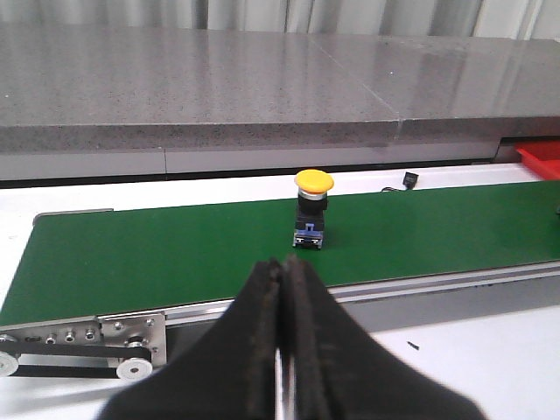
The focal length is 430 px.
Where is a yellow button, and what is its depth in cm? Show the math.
Pixel: (313, 181)
Endpoints: (296, 181), (333, 181)
Apparent size = 333 - 296 = 37 px
Real size ~ 3.7 cm
Distance = focal length * real size / apparent size = 430 * 3.7 / 37 = 43.0 cm
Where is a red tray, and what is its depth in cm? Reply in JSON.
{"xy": [539, 155], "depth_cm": 79.6}
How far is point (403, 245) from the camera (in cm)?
45.3
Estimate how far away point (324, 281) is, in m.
0.401
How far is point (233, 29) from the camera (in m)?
1.164
